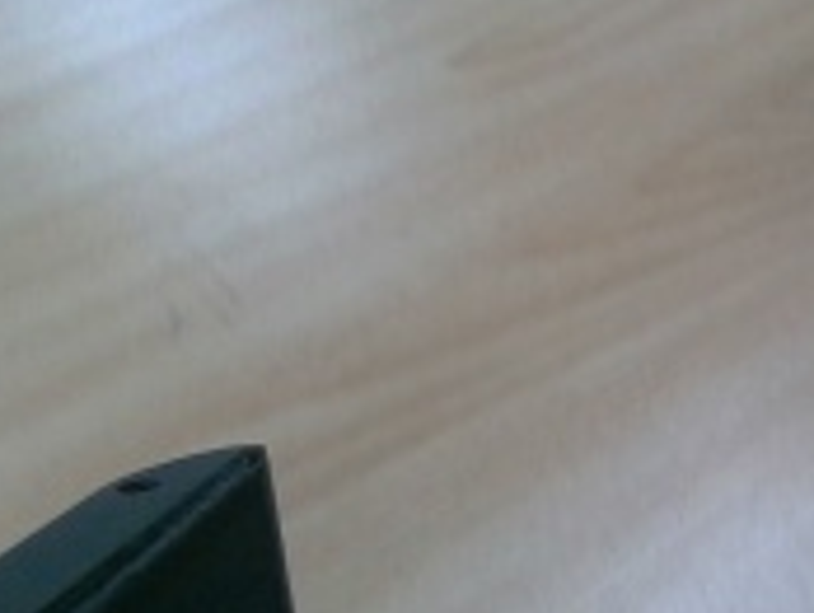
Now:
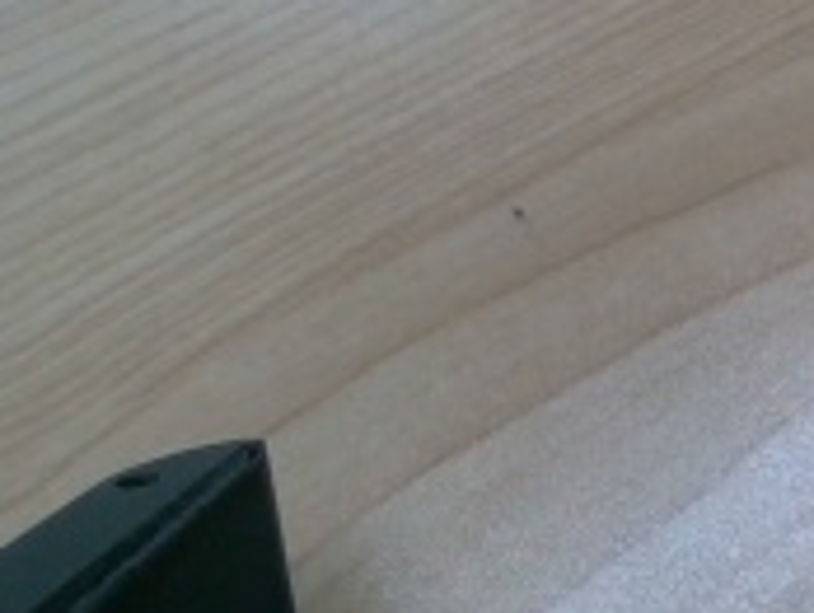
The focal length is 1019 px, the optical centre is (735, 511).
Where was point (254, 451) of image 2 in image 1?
on the gripper
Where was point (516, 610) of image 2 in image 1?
out of view
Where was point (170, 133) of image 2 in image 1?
out of view
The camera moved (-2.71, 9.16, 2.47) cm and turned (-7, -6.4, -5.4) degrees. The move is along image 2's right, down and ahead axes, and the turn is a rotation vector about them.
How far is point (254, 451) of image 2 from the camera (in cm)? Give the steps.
Match in image 1: it moves with the camera, so can't triangulate
Depth by eye ≈ 8.0 cm
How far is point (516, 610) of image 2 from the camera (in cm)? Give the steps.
Match in image 1: out of view, so can't triangulate
Depth by eye ≈ 10.1 cm
